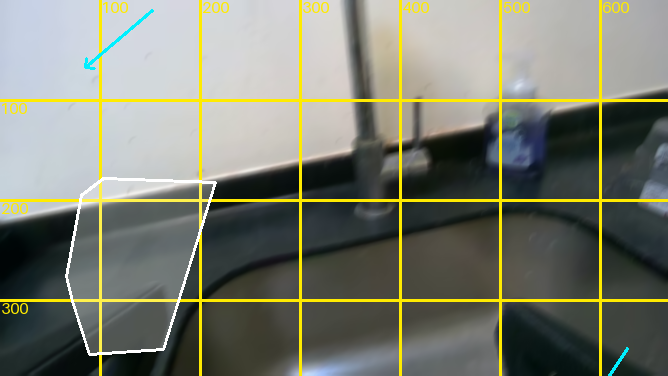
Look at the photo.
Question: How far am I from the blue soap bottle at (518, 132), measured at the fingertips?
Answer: 30.5 centimetres

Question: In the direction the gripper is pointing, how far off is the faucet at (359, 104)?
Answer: 22.7 centimetres

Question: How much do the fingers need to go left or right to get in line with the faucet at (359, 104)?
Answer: 0.7 centimetres to the right

